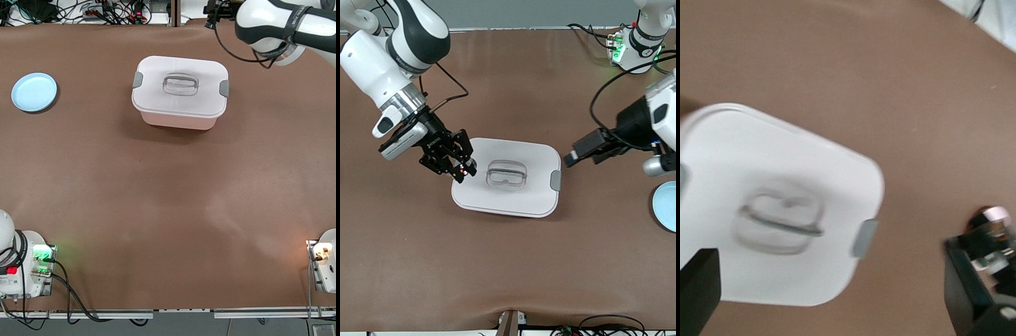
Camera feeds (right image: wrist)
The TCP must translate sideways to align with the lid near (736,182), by 13.7 cm to the left.
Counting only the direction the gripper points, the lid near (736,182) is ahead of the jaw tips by 30.0 cm.
